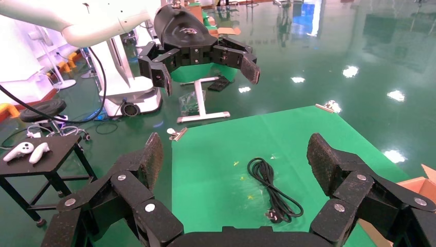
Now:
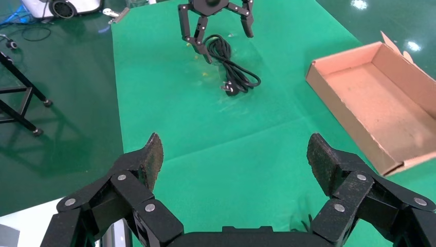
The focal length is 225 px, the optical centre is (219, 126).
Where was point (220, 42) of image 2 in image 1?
[263, 165]
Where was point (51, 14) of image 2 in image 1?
[121, 113]
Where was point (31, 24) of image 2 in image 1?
[104, 121]
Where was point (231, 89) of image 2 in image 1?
[275, 218]
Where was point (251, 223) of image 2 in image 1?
out of view
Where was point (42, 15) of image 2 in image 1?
[114, 114]
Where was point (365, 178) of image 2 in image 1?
on the gripper
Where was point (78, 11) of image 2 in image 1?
[141, 111]
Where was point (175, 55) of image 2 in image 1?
[224, 176]
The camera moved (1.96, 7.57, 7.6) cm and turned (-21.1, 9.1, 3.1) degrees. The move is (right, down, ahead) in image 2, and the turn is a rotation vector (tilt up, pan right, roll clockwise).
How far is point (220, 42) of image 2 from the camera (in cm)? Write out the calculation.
In image 1: (263, 165)
Lens distortion: small
Corrected for the turn = (263, 165) rotated by (21.1, -9.1, -3.1) degrees = (226, 80)
Parallax in y = 80 - 42 = 38 px
Pixels from centre = 80 - 126 = -46 px
Depth = (focal length × move down - pixels from centre × move ahead) / parallax = (225 × 7.57 - (-46) × 7.6) / 38 = (1703.25 - (-349.6)) / 38 = 2052.85 / 38 = 54.0 cm
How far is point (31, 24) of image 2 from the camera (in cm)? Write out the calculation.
In image 1: (104, 121)
Lens distortion: small
Corrected for the turn = (104, 121) rotated by (21.1, -9.1, -3.1) degrees = (40, 37)
Parallax in y = 37 - 24 = 13 px
Pixels from centre = 37 - 126 = -89 px
Depth = (focal length × move down - pixels from centre × move ahead) / parallax = (225 × 7.57 - (-89) × 7.6) / 13 = (1703.25 - (-676.4)) / 13 = 2379.65 / 13 = 183.1 cm
